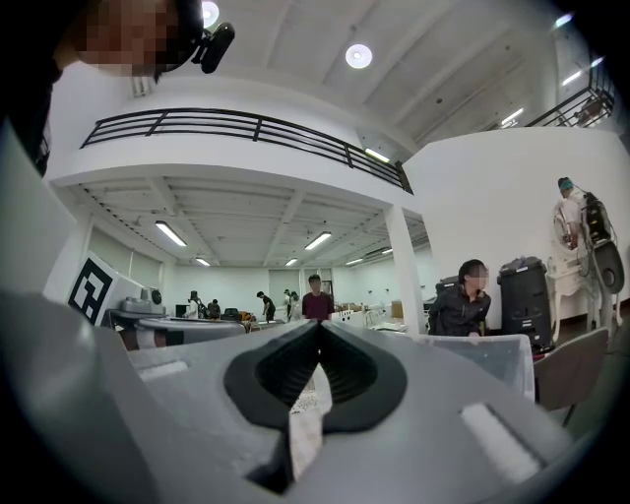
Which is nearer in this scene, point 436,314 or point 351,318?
point 436,314

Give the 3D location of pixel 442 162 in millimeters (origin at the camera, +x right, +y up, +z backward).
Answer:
(2362, 1631, -2129)

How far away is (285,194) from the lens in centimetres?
213.4

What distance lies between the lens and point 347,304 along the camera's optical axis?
561.1 cm

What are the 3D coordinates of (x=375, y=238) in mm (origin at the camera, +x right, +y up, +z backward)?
(1815, 296, -4614)

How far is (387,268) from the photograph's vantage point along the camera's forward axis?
6009mm

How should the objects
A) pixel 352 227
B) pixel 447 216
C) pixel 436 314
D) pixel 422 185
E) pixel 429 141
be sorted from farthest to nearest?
pixel 429 141 > pixel 352 227 > pixel 422 185 > pixel 447 216 > pixel 436 314

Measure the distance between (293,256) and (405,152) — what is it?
548.5 cm

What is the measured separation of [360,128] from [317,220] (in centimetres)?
287.0

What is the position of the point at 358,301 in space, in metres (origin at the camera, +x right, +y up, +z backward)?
(1.620, -2.207, -5.778)

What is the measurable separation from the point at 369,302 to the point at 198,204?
20.966 ft

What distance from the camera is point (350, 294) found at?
5768 millimetres

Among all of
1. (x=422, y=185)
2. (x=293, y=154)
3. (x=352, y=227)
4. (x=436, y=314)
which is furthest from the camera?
(x=352, y=227)

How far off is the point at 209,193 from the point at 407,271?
3088mm

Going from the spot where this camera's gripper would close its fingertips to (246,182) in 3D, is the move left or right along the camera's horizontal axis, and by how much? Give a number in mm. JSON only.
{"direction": "left", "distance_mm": 958}

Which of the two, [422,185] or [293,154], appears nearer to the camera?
[293,154]

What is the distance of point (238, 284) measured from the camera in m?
5.39

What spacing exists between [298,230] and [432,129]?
6112 mm

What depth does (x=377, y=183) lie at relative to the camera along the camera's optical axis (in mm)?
2212

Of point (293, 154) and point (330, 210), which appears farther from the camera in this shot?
point (330, 210)

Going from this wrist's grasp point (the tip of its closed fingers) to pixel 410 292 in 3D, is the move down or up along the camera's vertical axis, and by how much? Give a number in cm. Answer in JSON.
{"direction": "down", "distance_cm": 58.5}

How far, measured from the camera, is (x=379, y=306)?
18.851ft

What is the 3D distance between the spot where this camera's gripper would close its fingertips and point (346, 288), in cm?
598.2

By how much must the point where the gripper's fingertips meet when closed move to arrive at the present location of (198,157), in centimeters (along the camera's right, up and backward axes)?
(-118.5, 95.1, -98.2)

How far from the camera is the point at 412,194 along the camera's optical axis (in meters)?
2.87

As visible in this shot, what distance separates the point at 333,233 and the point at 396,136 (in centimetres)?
375.9

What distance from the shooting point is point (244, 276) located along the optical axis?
556.4cm
